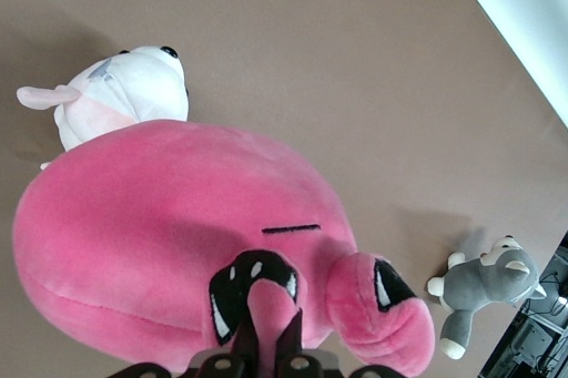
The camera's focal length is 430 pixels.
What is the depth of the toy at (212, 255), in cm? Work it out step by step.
Real size ≈ 19.5 cm
Edges: (35, 181), (433, 349)
Apparent size = √((433 − 35)² + (349 − 181)²) = 432 px
Depth = focal length × real size / apparent size = 430 × 19.5 / 432 = 19.4 cm
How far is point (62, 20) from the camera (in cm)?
44.1
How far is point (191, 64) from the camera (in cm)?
52.1
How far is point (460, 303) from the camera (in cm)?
85.4
